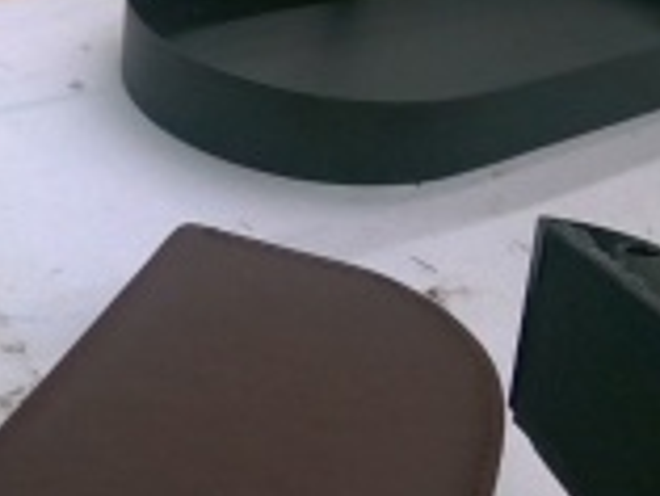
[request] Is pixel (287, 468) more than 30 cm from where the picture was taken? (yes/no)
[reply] no
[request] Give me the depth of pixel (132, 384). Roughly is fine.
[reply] 17 cm
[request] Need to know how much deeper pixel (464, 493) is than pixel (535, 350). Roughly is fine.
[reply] 4 cm
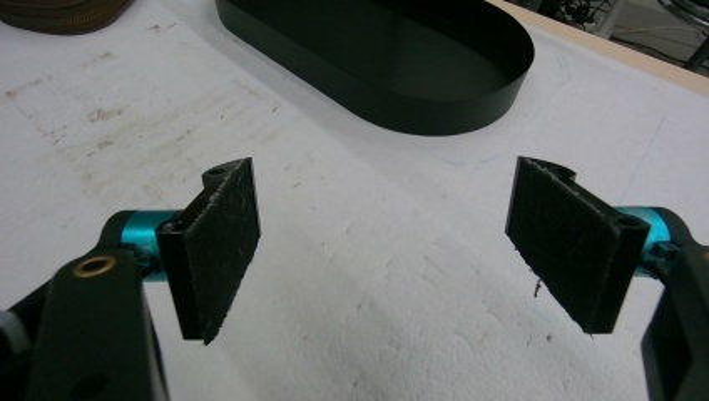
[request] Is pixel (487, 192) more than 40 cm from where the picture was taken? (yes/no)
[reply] no
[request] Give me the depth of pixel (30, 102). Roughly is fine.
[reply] 25 cm
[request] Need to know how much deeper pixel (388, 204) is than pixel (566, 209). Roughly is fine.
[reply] 12 cm
